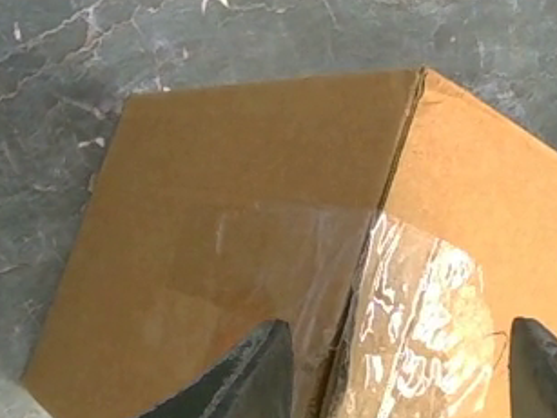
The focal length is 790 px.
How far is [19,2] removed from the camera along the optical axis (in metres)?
0.274

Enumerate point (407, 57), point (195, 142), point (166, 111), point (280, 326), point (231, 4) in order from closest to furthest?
1. point (280, 326)
2. point (195, 142)
3. point (166, 111)
4. point (231, 4)
5. point (407, 57)

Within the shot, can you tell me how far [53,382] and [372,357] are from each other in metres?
0.136

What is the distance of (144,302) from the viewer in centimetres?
22.7

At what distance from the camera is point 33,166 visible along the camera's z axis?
0.280m

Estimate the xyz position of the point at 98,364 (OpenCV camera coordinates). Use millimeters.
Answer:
(-51, 46, 239)

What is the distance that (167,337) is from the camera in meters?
0.211

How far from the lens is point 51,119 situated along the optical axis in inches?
11.09

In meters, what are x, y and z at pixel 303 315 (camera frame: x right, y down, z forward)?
(0.006, 0.022, 0.167)

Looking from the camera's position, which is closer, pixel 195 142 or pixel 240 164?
pixel 240 164

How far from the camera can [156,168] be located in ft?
0.824

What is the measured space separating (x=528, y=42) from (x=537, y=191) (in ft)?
0.796

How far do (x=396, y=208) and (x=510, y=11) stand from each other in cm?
26.7

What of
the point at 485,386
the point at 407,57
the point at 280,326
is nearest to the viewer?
the point at 280,326

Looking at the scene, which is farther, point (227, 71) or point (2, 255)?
point (227, 71)

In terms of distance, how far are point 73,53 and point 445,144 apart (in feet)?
0.529

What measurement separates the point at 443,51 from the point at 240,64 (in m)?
0.109

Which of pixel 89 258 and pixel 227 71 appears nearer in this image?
pixel 89 258

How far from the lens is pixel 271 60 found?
1.060ft

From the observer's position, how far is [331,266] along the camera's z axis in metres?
0.165

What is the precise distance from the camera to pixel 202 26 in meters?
0.307

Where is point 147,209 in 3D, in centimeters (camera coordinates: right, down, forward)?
(-3.8, 0.0, 24.6)

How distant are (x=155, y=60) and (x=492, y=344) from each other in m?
0.174
